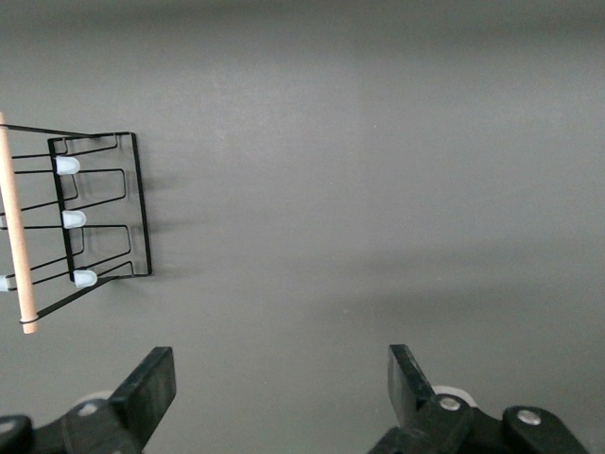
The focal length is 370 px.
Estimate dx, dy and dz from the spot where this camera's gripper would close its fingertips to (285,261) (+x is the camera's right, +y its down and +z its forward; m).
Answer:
(-0.022, -0.014, 0.417)

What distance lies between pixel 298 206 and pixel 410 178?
17.7 centimetres

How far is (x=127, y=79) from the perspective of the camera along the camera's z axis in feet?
1.790

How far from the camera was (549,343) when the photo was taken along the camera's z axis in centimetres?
58.9

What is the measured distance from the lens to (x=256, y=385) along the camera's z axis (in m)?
0.613

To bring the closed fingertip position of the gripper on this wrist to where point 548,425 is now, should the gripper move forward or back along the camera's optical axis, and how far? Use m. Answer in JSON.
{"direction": "back", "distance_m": 0.071}

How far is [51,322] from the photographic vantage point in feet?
1.993

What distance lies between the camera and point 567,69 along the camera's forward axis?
1.726 ft

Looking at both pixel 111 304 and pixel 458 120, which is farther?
pixel 111 304

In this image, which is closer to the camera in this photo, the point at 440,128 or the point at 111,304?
the point at 440,128

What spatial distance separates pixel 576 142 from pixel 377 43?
0.331 metres

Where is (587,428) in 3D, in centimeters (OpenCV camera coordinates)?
(47.1, 33.0, 60.9)

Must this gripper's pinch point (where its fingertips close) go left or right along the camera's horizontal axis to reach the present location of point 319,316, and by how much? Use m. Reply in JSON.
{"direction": "right", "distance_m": 0.034}

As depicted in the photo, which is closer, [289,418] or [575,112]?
[575,112]

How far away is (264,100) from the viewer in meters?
0.545

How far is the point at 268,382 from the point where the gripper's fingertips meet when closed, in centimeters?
49.0

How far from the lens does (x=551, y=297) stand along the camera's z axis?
57.8 centimetres

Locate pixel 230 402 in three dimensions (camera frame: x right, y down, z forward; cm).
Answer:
(-12.8, 29.1, 62.0)

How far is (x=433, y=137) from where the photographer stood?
54.6 centimetres

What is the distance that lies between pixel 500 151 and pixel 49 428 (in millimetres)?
601

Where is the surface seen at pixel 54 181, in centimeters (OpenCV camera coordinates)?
(-39.5, -7.9, 57.2)

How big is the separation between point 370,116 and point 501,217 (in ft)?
0.835

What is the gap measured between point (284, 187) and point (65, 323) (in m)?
0.432

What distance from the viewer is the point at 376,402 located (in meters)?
0.612

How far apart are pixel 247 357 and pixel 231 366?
0.104 feet
